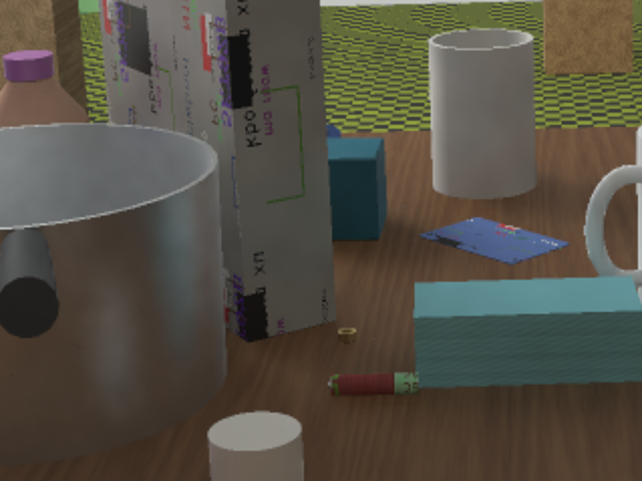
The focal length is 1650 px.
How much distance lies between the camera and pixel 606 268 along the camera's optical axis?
89.5 centimetres

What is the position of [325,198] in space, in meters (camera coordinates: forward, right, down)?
(0.914, 0.002, -0.023)

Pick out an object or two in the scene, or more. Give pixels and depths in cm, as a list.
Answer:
- battery (373, 383): 83.1 cm
- cap (256, 455): 72.6 cm
- box (222, 17): 86.3 cm

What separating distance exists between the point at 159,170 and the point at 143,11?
10.3 centimetres

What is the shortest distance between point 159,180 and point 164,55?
0.076 meters

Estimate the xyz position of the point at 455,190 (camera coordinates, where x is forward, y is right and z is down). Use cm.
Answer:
(115.9, 9.5, -3.5)

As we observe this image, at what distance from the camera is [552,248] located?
3.408 feet

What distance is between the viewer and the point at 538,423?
2.599 feet

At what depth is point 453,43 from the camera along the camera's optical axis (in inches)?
46.69

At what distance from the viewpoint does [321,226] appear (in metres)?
0.918

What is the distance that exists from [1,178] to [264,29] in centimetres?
18.0

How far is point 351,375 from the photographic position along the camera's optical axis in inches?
32.87

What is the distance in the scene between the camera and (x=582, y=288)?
85.6 centimetres

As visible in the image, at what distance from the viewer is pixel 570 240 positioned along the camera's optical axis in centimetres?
105.5
